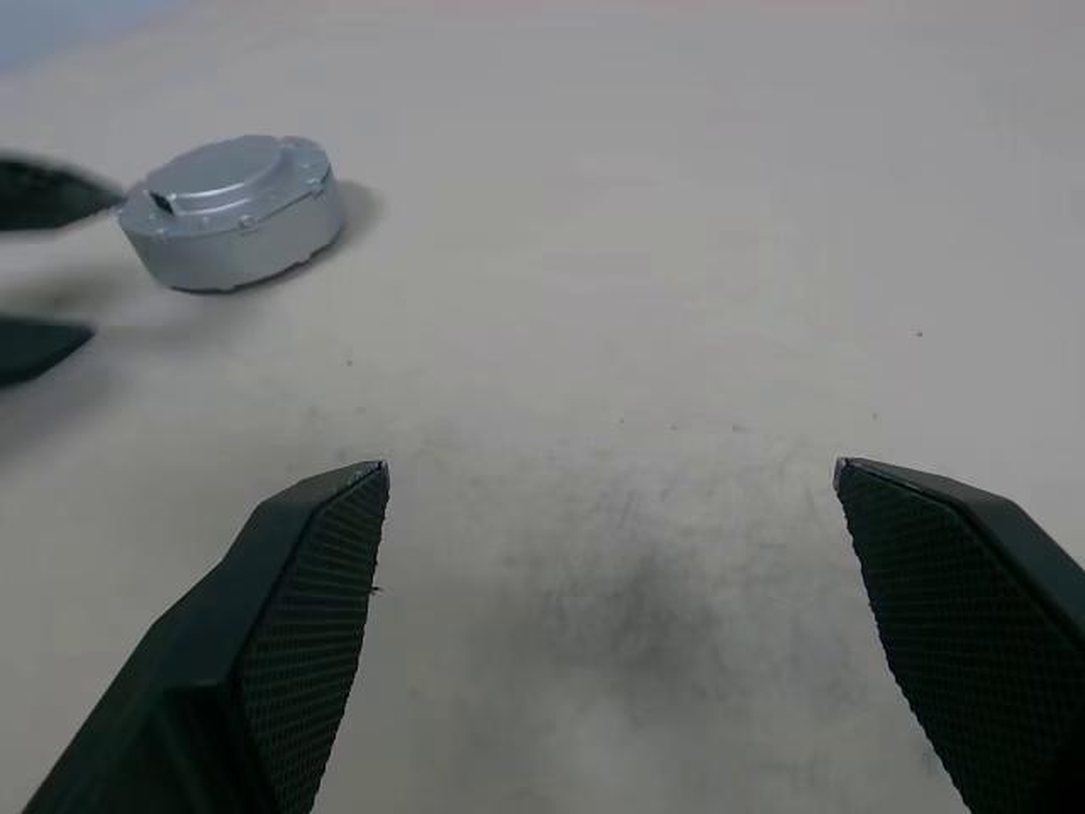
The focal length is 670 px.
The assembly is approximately 0.079 metres in width.
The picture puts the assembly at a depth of 0.246 metres.
